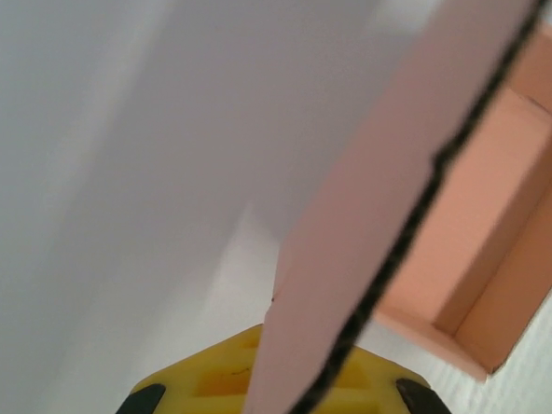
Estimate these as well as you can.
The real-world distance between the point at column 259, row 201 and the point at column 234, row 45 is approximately 9.8 centimetres.
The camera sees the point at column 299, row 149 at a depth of 21.7 centimetres.
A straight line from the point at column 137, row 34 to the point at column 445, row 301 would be 24.7 centimetres long.
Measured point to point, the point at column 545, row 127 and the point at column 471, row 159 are 4.3 centimetres apart.
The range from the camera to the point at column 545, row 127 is 20.5 centimetres.
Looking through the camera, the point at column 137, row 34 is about 23.0 centimetres away.
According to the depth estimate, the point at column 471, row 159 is 20.9 centimetres from the camera.
